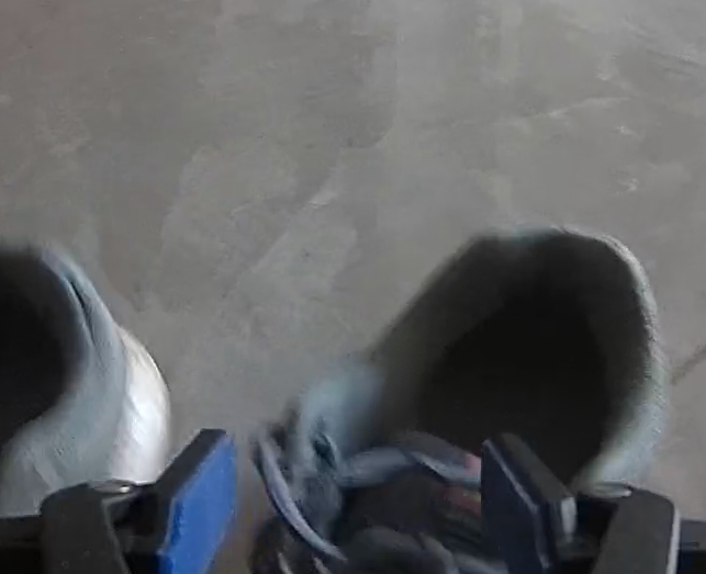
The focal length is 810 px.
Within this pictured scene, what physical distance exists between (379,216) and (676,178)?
0.14 metres

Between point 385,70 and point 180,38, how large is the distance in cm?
12.9

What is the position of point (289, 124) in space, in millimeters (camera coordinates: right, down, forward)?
(-32, -80, 400)

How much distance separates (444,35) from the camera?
17.36 inches

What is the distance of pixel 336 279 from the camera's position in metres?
0.33

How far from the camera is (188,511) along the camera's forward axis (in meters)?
0.10

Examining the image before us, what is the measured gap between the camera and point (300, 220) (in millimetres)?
356

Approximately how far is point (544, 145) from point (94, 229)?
0.21m

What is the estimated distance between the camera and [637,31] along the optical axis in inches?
17.14

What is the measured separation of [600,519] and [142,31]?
45.1cm

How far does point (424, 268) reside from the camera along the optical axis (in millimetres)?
332

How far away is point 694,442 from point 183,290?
0.21 meters

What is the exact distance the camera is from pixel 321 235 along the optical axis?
0.35m

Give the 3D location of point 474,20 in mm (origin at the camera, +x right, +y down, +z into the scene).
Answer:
(70, -153, 449)

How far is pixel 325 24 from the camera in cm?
45.6

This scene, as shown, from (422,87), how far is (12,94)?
0.777ft

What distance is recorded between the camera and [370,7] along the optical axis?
0.47 metres

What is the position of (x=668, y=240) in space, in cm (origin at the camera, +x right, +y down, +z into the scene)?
(13.5, -1.9, 33.3)
